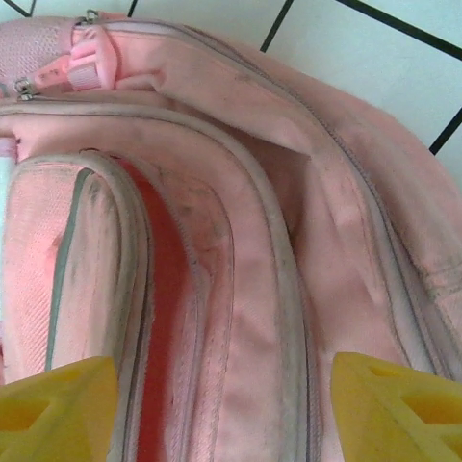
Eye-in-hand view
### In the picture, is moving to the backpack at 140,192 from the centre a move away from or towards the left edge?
Towards

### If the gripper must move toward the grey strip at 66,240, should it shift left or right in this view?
Left

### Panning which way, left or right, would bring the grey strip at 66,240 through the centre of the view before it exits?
Left

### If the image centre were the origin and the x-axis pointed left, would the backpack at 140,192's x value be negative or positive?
Positive

